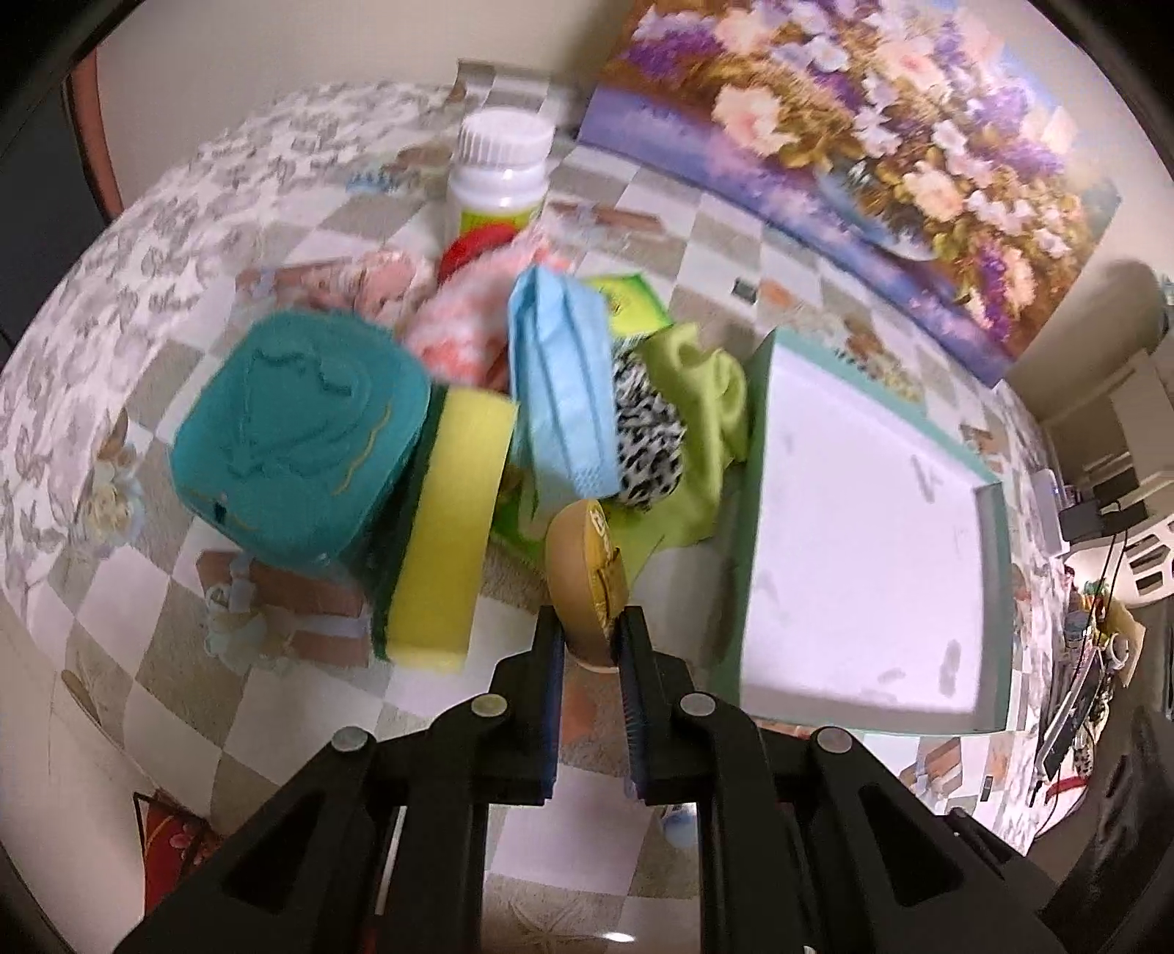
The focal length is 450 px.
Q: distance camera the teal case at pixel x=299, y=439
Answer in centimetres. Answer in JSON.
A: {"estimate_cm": 11.2}
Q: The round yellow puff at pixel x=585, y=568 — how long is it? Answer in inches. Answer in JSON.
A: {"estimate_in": 1.8}
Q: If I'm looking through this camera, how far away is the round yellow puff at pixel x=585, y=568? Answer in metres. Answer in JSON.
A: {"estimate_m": 0.108}
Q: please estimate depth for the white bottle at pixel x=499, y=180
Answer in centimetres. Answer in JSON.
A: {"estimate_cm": 18.9}
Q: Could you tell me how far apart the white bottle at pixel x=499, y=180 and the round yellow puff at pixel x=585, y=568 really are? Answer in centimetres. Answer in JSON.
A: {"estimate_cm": 20.7}
